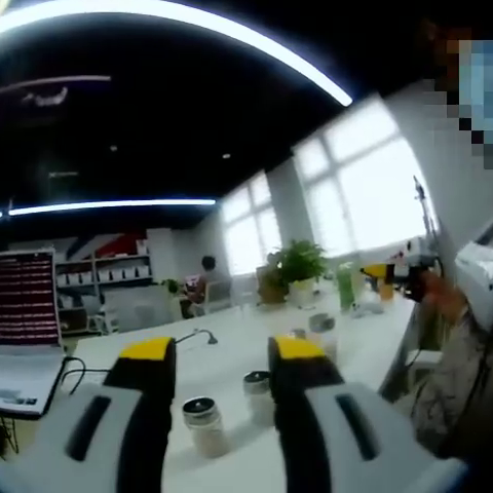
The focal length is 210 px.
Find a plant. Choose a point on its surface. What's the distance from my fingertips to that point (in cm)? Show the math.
Where the fingertips would meet: at (219, 325), depth ≈ 12.4 cm
Plant: at (303, 262), depth ≈ 113.1 cm
Forward = object depth − fingertip depth = 113.1 − 12.4 = 100.7 cm
Right of the fingertips ≈ 44.6 cm
Down from the fingertips ≈ 5.7 cm
Distance = √(forward² + right² + down²) = √(100.7² + 44.6² + 5.7²) = 110.3 cm
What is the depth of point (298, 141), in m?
2.905
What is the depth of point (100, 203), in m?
3.325
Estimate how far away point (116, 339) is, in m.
0.908
